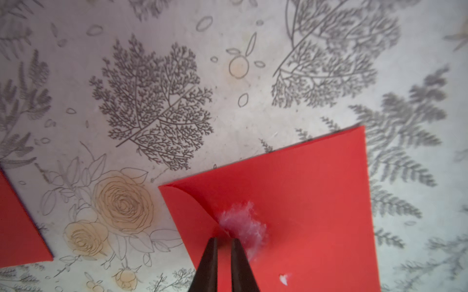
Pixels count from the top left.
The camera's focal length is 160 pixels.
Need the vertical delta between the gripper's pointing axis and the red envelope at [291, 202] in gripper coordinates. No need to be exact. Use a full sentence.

Aligning the fingers with the red envelope at [291, 202], as seen in the wrist camera, takes a vertical move of 2 centimetres up.

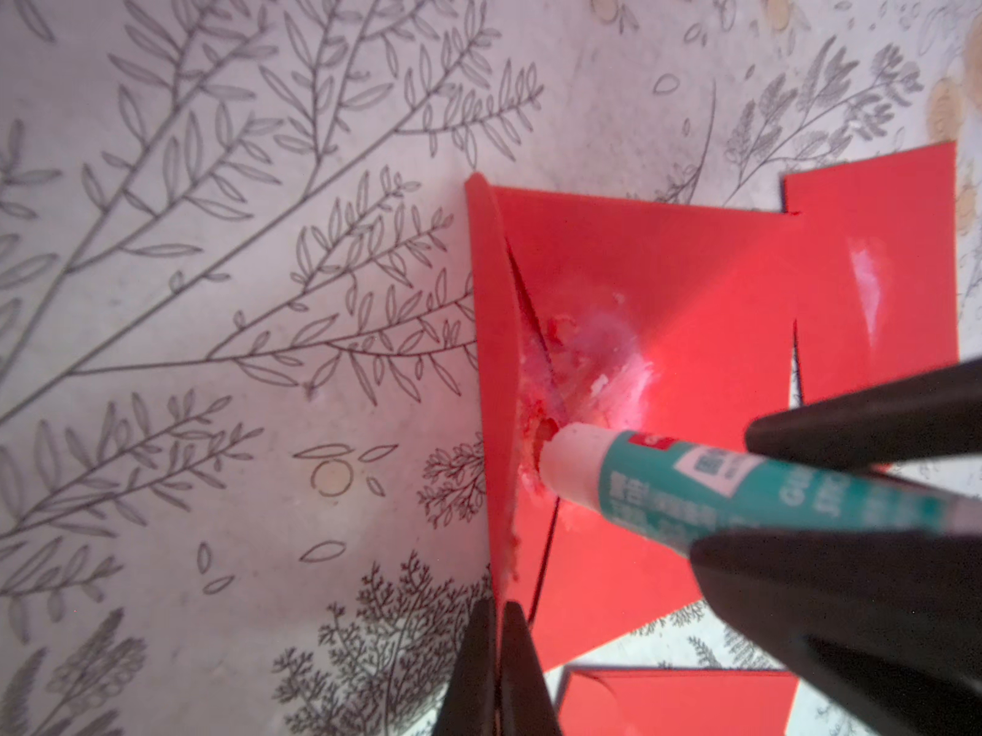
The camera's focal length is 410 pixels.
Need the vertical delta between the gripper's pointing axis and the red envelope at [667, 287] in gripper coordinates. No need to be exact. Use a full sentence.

Aligning the fingers with the red envelope at [667, 287], as seen in the wrist camera, takes a vertical move of 6 centimetres up.

